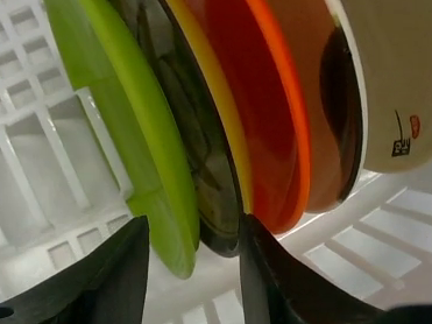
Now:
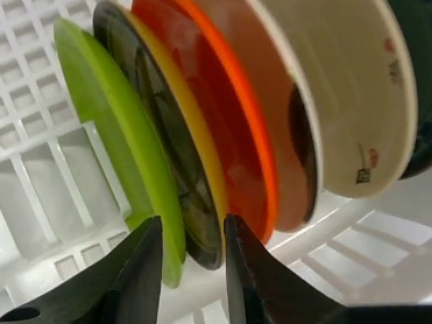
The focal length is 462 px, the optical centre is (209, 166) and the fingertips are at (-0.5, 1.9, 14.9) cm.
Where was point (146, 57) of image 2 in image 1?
[149, 8]
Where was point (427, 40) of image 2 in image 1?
out of view
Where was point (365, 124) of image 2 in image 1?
[404, 87]
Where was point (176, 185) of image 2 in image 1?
[186, 159]
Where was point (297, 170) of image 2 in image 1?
[329, 141]
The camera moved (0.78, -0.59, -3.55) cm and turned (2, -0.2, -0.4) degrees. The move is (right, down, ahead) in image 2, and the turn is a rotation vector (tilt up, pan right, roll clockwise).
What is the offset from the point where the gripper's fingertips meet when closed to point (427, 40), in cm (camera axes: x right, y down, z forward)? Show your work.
Same point in image 1: out of view, so can't triangulate
Depth by eye: about 22.0 cm
Right of the camera: about 10.5 cm
Down from the camera: about -6.1 cm
Offset = (right, down, depth) - fingertips = (10.5, -6.1, 22.0) - (-0.5, 1.9, 14.9) = (11.0, -8.0, 7.1) cm
Would closing now pinch that exact spot? no
